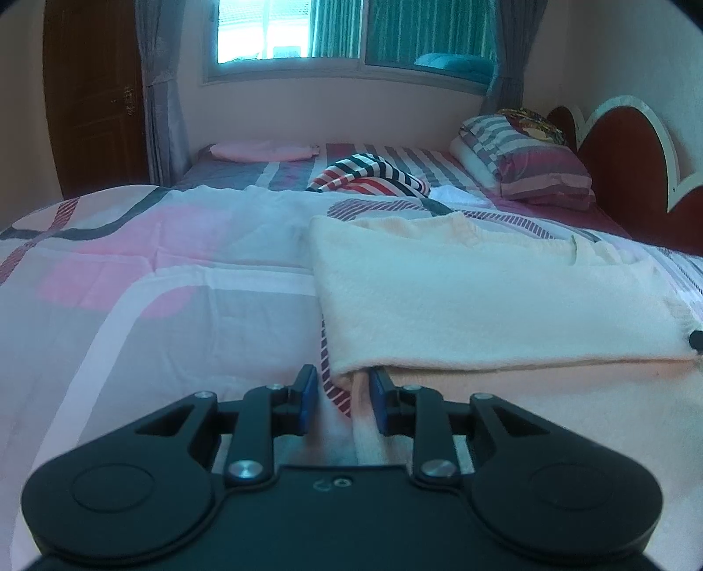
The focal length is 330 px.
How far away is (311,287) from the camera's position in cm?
20.9

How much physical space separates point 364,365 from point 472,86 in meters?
1.946

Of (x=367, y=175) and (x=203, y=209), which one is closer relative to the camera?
(x=203, y=209)

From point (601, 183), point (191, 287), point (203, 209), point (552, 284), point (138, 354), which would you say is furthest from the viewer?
point (601, 183)

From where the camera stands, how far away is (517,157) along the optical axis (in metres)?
1.117

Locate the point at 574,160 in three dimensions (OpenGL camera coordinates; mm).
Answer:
(980, 582, -1055)

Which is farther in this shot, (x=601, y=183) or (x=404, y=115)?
(x=404, y=115)

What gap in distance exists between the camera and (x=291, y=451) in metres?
0.124

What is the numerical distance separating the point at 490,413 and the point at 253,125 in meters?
1.827

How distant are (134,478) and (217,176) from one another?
4.424 ft

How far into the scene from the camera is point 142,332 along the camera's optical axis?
0.539 feet

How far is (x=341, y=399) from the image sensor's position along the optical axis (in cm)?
14.7

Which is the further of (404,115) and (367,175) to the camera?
(404,115)

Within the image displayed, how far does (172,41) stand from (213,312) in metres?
1.821

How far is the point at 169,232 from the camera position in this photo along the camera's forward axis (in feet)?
0.857

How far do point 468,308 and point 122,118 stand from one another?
6.805 ft

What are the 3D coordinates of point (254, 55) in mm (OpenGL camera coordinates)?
(-525, 1406, -1467)

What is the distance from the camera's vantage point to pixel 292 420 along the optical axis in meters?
0.100

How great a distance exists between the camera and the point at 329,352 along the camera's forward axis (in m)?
0.167

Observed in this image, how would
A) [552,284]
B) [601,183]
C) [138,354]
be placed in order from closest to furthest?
[138,354] < [552,284] < [601,183]

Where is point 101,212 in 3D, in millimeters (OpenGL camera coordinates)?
(-274, 96, -285)

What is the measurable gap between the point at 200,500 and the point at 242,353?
0.385 ft

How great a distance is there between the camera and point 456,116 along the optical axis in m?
1.569
